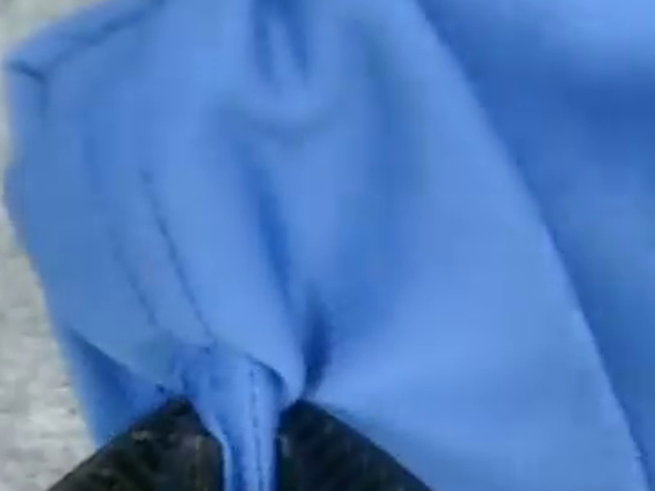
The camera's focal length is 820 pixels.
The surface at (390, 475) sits 10.5cm from the camera.
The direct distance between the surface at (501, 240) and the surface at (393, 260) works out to 1.3cm.
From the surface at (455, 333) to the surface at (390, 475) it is 2.0cm.
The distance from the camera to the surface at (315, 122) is 9.7cm.
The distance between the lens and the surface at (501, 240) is 10.3cm.
